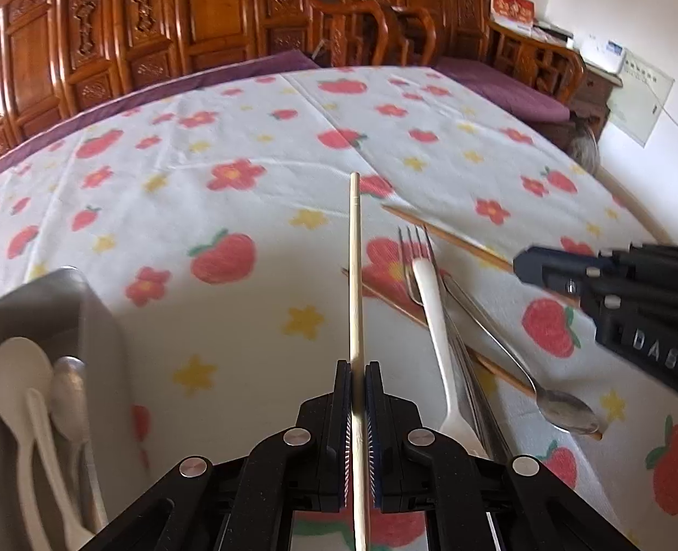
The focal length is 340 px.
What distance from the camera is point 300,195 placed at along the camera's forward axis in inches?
10.95

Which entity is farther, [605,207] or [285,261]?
[605,207]

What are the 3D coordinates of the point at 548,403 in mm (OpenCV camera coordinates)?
(125, 76, 162)

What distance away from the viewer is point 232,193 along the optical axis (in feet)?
0.915

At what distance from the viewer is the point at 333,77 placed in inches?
19.69

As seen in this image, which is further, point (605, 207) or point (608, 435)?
point (605, 207)

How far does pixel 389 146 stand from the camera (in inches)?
13.49

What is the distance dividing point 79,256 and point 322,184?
22.9 centimetres

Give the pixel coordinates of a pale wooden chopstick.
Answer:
(355, 267)

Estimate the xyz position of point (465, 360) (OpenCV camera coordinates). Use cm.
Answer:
(7.4, 5.0, 18.5)

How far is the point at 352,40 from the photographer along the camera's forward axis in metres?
0.728

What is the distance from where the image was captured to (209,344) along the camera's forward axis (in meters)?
0.186

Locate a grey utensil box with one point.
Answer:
[32, 332]

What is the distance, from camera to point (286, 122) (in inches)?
14.71

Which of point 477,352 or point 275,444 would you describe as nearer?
point 275,444

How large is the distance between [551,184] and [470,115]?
17.6 cm

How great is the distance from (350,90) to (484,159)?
239mm

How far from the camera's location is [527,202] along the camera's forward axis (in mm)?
297
